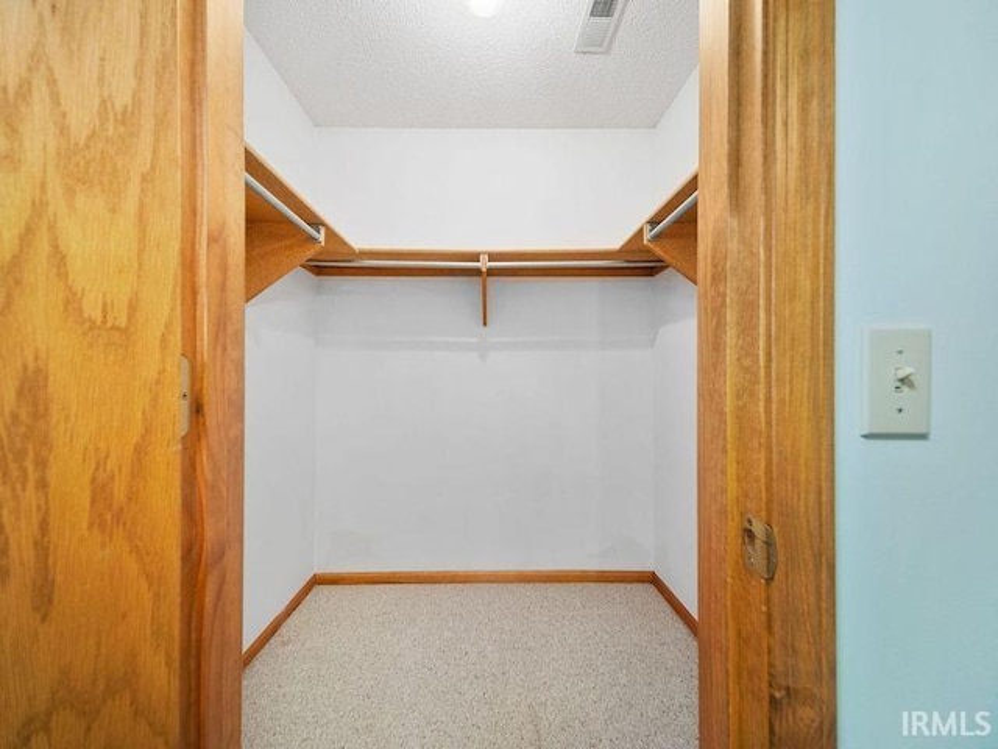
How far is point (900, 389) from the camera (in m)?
0.446
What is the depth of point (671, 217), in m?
1.507
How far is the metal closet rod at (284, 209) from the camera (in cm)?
133.3
